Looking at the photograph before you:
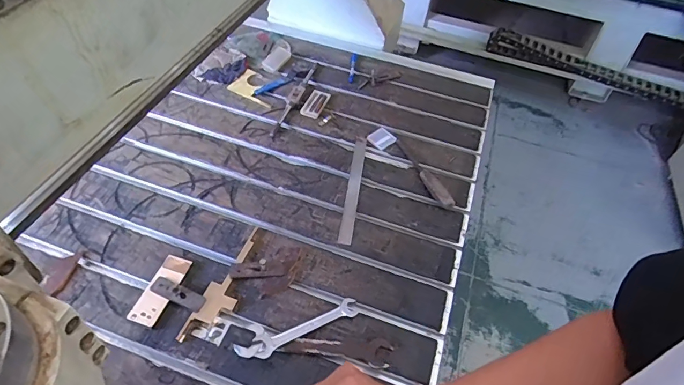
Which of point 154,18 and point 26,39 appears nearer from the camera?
point 26,39

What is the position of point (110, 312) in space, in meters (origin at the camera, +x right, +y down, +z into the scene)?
(-0.396, 0.205, 0.731)

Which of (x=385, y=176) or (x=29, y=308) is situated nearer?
(x=29, y=308)

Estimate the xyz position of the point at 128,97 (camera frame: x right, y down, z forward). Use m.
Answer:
(-0.283, -0.126, 0.567)

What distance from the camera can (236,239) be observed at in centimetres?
84.2

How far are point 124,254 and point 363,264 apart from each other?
0.451 meters

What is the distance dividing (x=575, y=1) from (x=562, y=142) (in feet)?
2.404

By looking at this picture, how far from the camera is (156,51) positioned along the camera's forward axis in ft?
1.957

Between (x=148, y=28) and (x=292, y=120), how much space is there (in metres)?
0.534

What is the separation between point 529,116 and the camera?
2429mm

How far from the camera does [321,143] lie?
103.7 cm

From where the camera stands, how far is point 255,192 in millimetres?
921

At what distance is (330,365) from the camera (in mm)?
700

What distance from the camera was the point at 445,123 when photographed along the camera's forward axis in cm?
114.3

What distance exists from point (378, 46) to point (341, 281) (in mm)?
852

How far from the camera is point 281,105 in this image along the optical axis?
3.651 feet

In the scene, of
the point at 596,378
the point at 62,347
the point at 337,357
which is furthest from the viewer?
the point at 337,357

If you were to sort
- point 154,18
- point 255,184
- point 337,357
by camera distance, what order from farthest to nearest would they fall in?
point 255,184, point 337,357, point 154,18

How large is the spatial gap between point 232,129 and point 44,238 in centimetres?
44.8

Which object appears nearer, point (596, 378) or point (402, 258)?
point (596, 378)

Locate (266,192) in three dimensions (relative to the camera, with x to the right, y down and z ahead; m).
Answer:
(-0.163, 0.001, 0.926)

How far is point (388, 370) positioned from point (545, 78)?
2084 millimetres

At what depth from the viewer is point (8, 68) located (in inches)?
16.04
